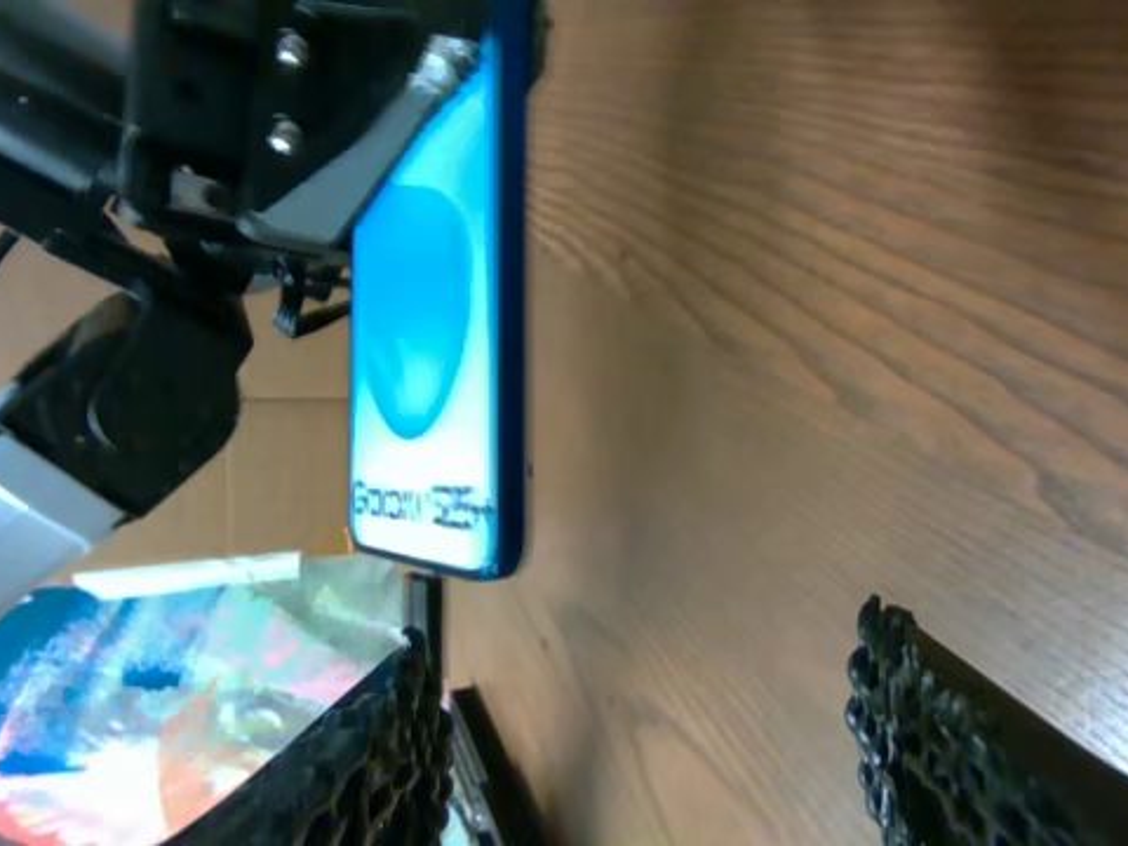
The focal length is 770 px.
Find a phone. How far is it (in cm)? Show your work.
Location: (438, 236)
Edges: (435, 569), (444, 103)
Apparent span = √((444 − 435)² + (569 − 103)²) = 466 px
Actual span ≈ 9.5 cm
Depth = focal length × actual span ÷ apparent span = 770 × 9.5 ÷ 466 = 15.7 cm
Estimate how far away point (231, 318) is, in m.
0.28
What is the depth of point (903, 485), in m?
0.25
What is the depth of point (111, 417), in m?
0.25
